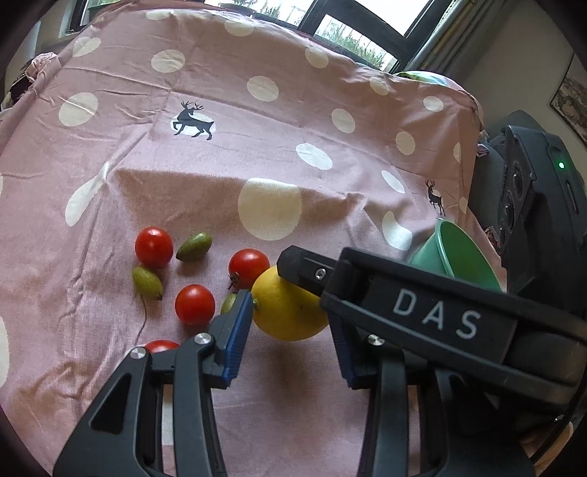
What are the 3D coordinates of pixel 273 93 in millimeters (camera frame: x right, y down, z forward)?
(-39, -283, 366)

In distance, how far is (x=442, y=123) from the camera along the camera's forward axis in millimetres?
478

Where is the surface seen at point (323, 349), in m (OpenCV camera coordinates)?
(0.023, 0.087, 0.164)

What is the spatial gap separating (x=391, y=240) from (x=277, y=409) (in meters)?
0.242

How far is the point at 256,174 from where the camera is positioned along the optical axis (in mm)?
243

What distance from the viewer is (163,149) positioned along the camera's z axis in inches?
8.02

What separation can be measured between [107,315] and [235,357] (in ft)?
0.315

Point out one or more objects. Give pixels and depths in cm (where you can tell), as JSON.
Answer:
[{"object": "black speaker", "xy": [532, 190]}, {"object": "pink cloth", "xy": [256, 110], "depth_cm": 34.0}]

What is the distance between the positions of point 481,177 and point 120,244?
955 millimetres

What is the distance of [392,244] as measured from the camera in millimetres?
276

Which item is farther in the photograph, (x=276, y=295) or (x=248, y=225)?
(x=248, y=225)

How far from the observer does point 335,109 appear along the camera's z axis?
43.8 centimetres

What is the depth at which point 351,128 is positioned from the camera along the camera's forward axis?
17.83 inches

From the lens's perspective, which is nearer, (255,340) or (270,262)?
(255,340)

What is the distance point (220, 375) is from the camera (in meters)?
0.063

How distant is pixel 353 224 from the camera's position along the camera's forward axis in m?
0.239

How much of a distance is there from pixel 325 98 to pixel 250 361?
1.639 feet

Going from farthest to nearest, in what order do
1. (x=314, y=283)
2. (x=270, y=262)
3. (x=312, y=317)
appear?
1. (x=270, y=262)
2. (x=312, y=317)
3. (x=314, y=283)
